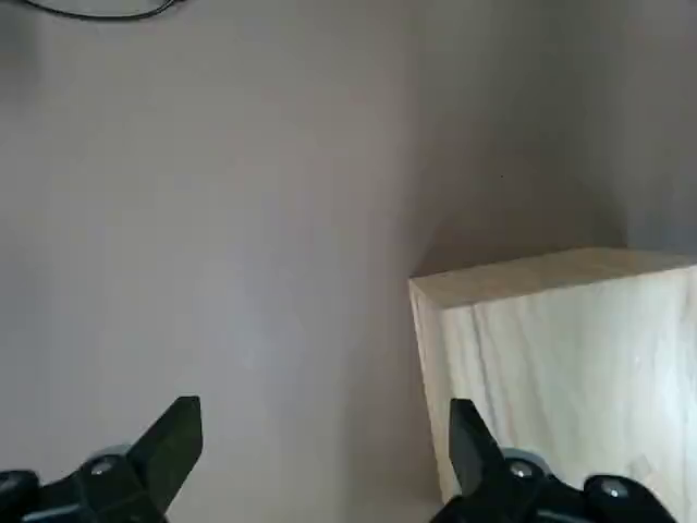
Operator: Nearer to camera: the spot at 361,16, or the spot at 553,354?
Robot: The nearer one is the spot at 553,354.
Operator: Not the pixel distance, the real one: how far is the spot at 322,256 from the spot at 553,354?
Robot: Estimated: 0.314 m.
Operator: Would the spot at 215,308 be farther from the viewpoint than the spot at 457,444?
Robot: Yes.
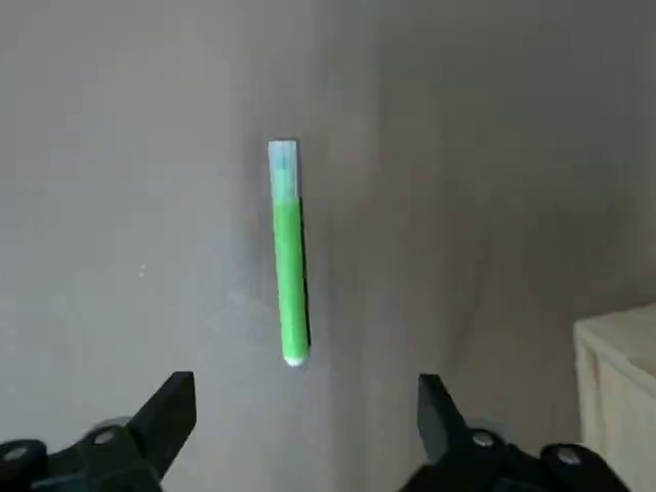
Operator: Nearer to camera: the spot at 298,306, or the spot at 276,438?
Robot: The nearer one is the spot at 298,306.
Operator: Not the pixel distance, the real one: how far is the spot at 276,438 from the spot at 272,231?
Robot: Estimated: 0.142 m.
